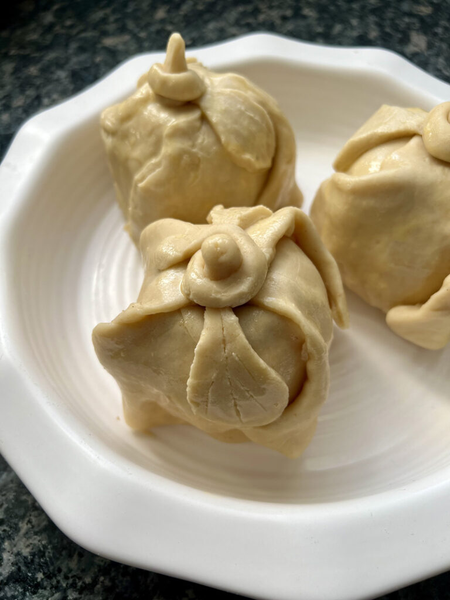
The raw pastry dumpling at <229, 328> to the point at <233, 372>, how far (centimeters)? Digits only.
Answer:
1.5
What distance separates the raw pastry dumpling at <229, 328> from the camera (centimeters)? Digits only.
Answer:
27.3
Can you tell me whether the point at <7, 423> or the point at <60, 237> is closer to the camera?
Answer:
point at <7, 423>
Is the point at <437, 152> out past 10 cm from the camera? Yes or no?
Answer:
Yes.
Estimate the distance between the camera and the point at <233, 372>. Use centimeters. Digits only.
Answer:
27.5
